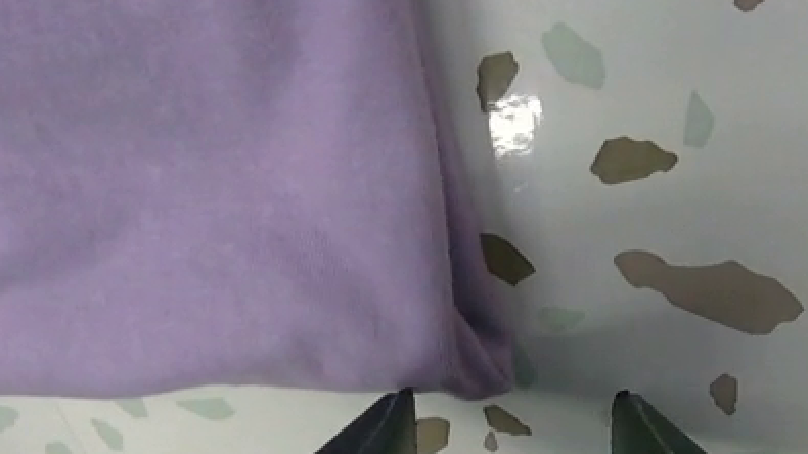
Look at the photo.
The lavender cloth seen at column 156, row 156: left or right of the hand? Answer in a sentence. In the photo, the lavender cloth is found to the left of the gripper.
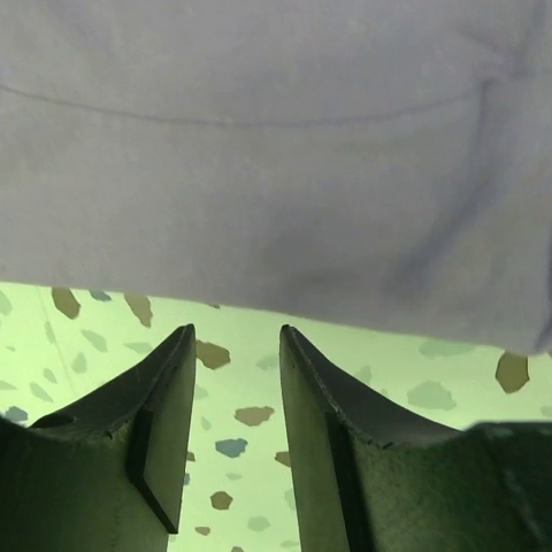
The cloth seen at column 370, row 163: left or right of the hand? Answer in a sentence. In the photo, the cloth is found to the right of the gripper.
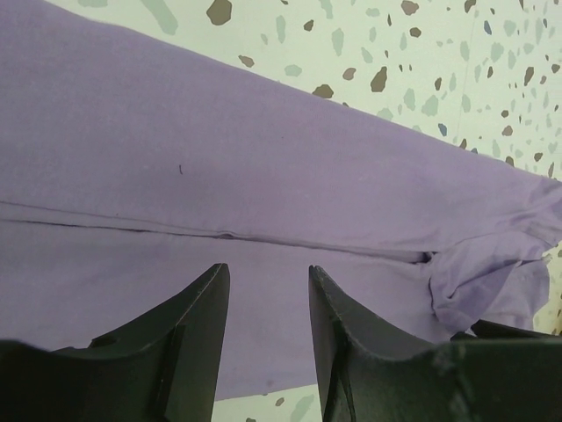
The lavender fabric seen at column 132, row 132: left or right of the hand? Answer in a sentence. In the photo, the lavender fabric is found to the left of the gripper.
